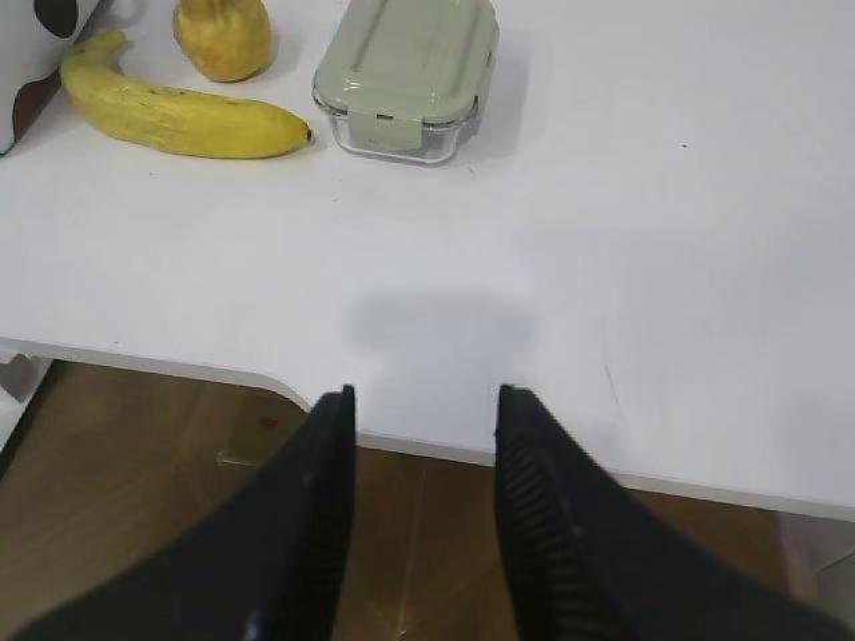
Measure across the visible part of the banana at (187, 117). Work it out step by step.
Physical size ~ 15.1 cm
Edges: (65, 59), (267, 156)
Size in the image = sqrt((267 - 65)**2 + (156 - 59)**2) = 224 px
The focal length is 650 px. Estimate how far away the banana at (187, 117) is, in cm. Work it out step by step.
Distance from the camera = focal length * physical size / size in the image = 650 * 15.1 / 224 = 43.8 cm
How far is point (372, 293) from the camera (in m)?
0.38
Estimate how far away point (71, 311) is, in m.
0.36
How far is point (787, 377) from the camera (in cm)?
35.6
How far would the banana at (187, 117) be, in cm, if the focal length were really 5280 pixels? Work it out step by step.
Distance from the camera = focal length * physical size / size in the image = 5280 * 15.1 / 224 = 355.9 cm
